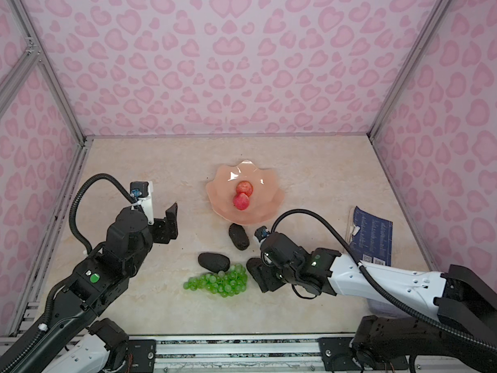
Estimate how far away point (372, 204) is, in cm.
103.3
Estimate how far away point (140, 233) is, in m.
0.530
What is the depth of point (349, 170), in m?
1.123
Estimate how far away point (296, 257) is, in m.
0.651
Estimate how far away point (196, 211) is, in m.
1.020
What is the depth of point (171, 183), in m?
1.096
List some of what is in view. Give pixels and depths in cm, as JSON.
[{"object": "dark avocado", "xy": [215, 263], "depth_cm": 85.6}, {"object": "green grape bunch", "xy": [232, 282], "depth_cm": 80.8}, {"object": "dark avocado near bowl", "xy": [237, 233], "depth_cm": 91.4}]
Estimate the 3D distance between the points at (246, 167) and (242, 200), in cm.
13.7
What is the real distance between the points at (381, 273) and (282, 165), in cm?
64.7
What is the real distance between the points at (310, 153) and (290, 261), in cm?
62.9
